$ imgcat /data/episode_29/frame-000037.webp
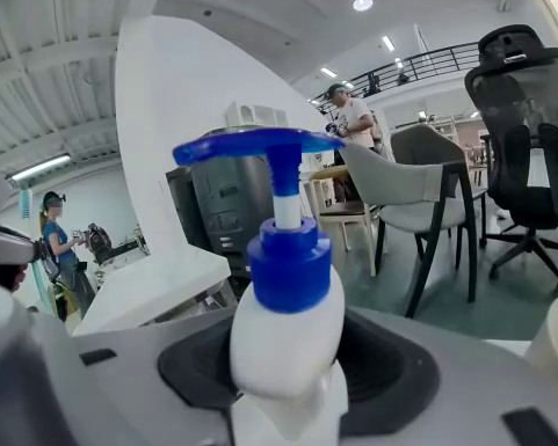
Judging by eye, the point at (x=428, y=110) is 132.6 inches from the camera.
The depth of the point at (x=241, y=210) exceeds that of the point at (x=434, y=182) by 20.5 inches.
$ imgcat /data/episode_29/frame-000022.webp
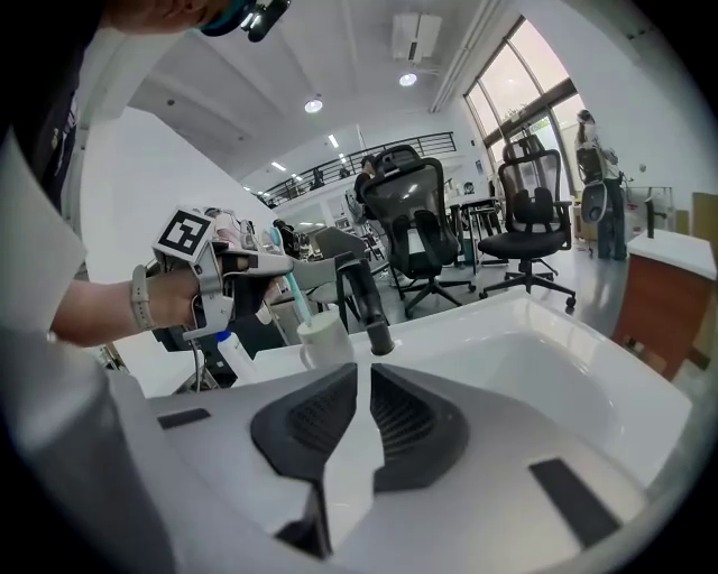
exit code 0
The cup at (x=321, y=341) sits 10.3 inches from the camera.
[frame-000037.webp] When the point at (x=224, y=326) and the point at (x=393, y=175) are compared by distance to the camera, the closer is the point at (x=224, y=326).
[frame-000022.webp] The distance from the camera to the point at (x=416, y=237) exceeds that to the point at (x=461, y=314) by 26.5 inches.
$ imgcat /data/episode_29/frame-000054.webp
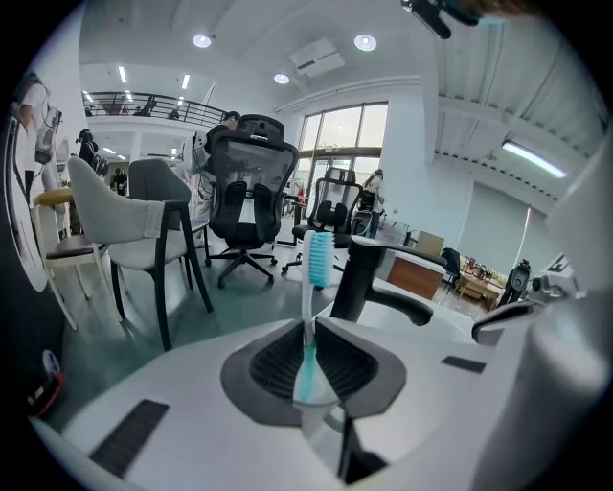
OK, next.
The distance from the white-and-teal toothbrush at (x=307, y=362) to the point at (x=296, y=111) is 269.3 inches.
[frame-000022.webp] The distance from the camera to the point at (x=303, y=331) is 10.6 inches.
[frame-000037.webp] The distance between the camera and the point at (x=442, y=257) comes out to 32.7 inches.
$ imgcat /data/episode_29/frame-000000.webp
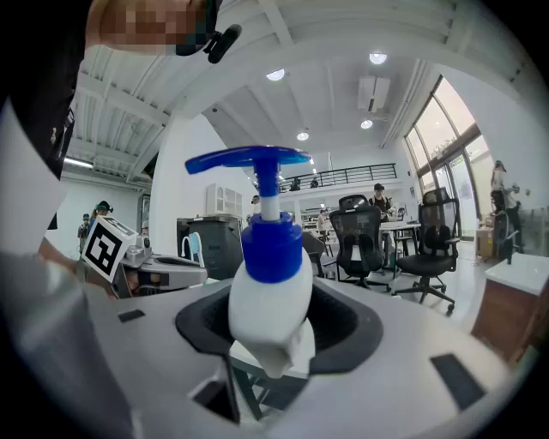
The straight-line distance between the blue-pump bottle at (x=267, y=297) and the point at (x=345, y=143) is 276.6 inches.
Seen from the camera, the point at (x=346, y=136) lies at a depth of 202.5 inches.
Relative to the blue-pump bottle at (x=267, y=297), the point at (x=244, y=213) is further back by 146.0 inches.
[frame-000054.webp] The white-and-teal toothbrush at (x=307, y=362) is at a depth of 3.9 inches.
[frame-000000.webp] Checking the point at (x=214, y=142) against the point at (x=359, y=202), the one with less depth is the point at (x=359, y=202).
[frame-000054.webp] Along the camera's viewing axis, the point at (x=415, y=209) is 109.0 inches out.
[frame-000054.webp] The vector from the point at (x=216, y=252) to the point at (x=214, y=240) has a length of 15.6 inches.
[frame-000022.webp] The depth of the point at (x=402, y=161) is 31.8 inches.
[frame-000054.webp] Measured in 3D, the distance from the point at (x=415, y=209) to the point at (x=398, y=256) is 105.0 inches.
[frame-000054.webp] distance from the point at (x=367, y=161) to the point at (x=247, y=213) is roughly 162.7 inches
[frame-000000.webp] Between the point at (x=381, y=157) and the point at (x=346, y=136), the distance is 74.7 inches.
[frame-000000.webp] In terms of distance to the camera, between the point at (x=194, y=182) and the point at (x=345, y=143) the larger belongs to the point at (x=345, y=143).
